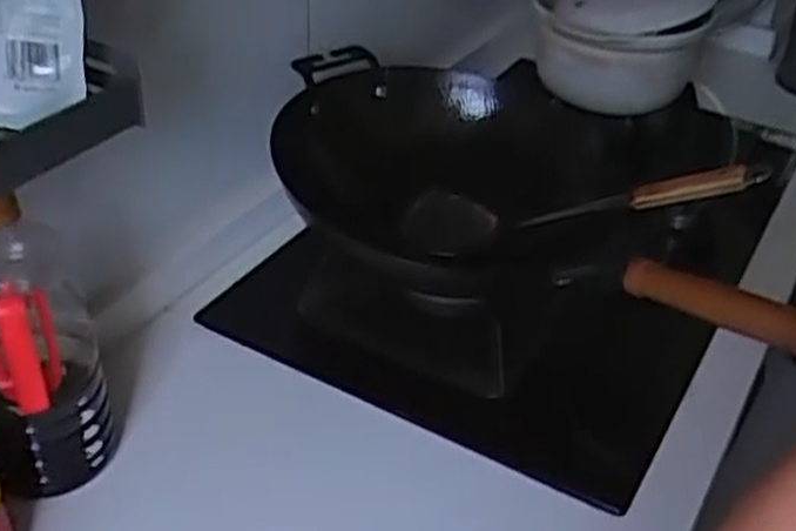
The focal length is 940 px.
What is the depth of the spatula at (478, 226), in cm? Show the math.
Edges: (404, 213), (763, 182)
True span ≈ 34.4 cm
Span in the image = √((763 − 404)² + (213 − 182)²) = 360 px
Depth = focal length × true span / span in the image = 940 × 34.4 / 360 = 89.8 cm
